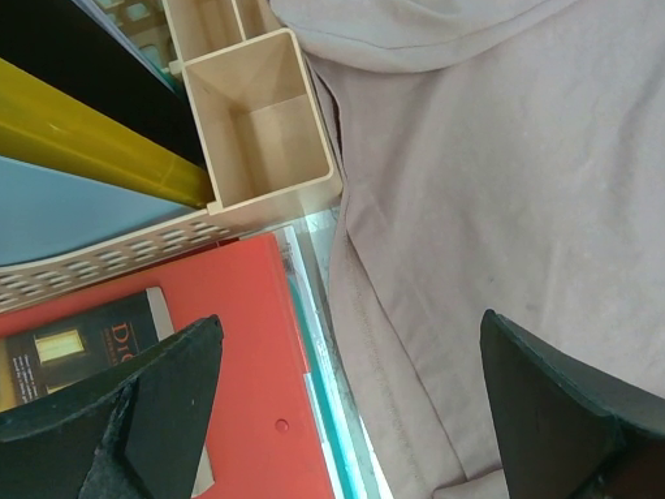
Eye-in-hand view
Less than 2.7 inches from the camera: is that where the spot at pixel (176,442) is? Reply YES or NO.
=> NO
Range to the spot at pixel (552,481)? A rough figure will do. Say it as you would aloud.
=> four inches
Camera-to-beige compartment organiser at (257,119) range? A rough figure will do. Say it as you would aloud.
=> fourteen inches
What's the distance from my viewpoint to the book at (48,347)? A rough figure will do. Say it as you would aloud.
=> thirteen inches
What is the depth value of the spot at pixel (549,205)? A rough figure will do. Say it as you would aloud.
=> thirteen inches
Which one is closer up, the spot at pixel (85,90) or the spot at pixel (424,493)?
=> the spot at pixel (85,90)
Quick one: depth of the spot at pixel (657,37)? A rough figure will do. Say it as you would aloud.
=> thirteen inches
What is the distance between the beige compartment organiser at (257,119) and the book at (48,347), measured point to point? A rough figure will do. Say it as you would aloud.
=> eight inches
